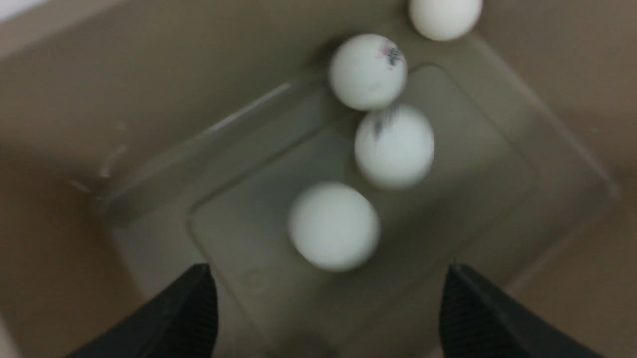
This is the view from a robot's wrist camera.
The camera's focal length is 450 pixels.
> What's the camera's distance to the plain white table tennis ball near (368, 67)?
22.7 cm
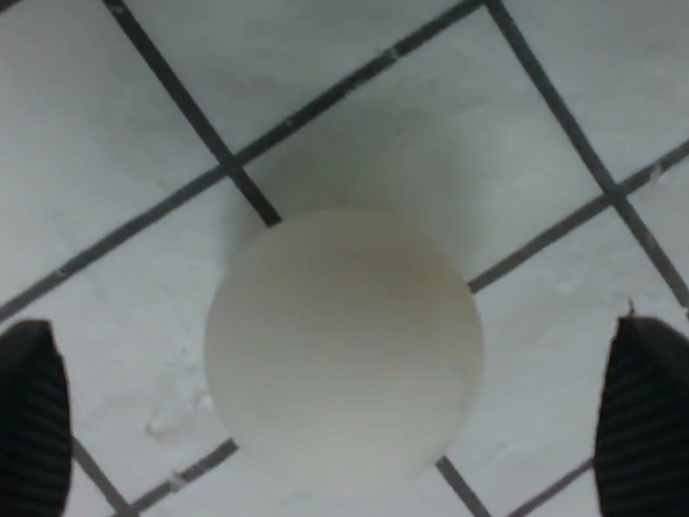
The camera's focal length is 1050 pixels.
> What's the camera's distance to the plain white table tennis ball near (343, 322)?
13.5 cm
